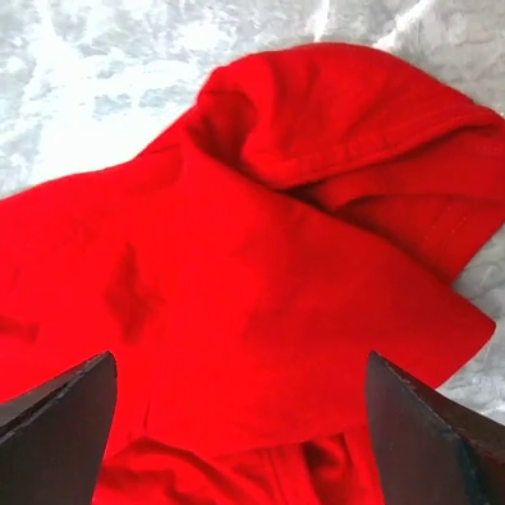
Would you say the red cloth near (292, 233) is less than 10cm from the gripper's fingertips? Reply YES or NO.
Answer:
YES.
